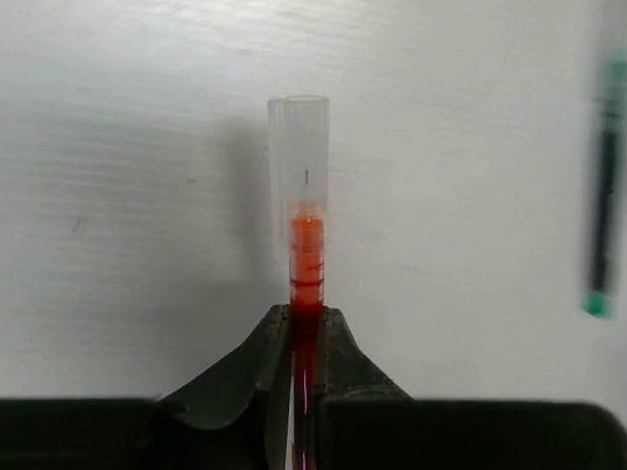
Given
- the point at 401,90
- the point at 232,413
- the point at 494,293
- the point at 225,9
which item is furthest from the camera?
the point at 494,293

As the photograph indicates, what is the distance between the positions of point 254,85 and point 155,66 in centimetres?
3.2

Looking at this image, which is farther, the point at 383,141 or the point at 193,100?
the point at 383,141

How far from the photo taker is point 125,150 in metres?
0.165

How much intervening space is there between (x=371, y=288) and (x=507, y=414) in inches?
6.73

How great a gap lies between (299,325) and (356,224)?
0.212 ft

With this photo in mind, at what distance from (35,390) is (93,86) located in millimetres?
111

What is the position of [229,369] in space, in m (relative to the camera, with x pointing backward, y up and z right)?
(-0.093, -0.026, -0.016)

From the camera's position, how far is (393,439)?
0.107ft

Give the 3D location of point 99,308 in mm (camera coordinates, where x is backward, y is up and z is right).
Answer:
(-177, -26, -77)

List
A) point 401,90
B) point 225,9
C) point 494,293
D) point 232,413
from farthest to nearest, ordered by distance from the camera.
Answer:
point 494,293 → point 401,90 → point 225,9 → point 232,413

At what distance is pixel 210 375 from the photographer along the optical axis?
91mm

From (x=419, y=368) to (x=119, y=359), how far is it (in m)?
0.128

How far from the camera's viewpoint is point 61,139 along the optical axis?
0.159m

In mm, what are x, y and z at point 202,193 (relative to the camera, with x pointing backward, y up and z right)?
(-175, 15, -39)

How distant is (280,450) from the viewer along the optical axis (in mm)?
117

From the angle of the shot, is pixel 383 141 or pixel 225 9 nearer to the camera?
pixel 225 9

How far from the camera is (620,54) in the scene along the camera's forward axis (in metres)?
0.202

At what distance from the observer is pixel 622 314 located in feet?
0.802

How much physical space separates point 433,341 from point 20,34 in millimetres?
190

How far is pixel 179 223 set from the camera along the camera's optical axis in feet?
0.576

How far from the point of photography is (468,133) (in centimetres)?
19.4

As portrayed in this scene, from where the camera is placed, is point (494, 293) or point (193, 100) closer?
point (193, 100)
